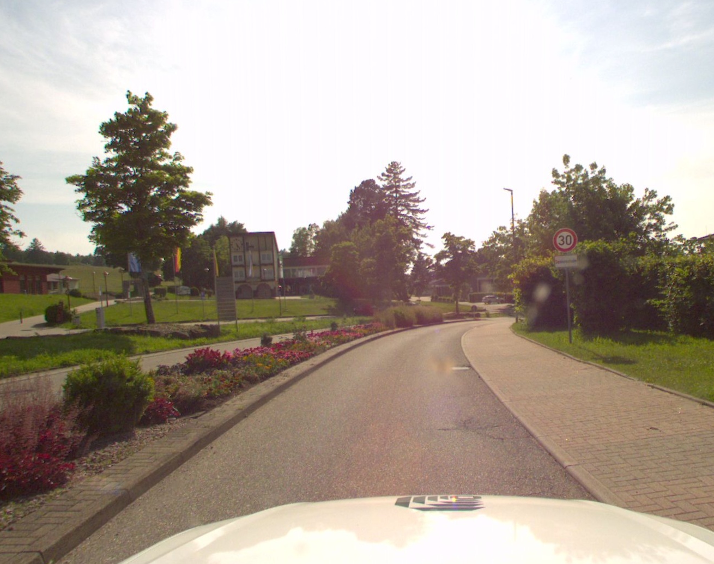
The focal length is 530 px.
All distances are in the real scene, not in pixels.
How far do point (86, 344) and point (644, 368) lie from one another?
54.0 feet

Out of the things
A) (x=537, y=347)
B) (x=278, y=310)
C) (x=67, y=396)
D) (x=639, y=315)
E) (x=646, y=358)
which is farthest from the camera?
(x=278, y=310)

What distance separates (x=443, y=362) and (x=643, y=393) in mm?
6261

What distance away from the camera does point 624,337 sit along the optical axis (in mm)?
12986

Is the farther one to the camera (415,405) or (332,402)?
(332,402)

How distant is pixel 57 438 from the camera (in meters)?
5.18

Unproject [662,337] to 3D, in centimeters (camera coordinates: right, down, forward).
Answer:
(830, 147, 1323)

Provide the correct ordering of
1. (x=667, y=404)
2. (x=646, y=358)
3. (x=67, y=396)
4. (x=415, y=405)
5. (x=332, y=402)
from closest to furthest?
(x=667, y=404)
(x=67, y=396)
(x=415, y=405)
(x=332, y=402)
(x=646, y=358)

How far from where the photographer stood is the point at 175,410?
727 cm

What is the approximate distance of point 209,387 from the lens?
766cm

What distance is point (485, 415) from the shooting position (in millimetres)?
6717

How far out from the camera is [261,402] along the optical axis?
8.08m

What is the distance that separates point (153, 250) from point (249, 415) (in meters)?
18.7

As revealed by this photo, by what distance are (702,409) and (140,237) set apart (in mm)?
22904

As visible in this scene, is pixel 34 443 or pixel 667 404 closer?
pixel 34 443

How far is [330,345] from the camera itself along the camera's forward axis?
16.7 m

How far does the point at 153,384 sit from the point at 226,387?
1913mm

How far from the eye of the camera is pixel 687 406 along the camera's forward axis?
225 inches

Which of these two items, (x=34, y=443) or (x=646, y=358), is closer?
(x=34, y=443)

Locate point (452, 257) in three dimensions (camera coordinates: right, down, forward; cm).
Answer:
(1132, -281, 6001)

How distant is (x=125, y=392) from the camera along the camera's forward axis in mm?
6176

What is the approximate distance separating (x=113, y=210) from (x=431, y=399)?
20.0 metres

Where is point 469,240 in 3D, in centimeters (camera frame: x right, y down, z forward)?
(1293, -469, 5858)
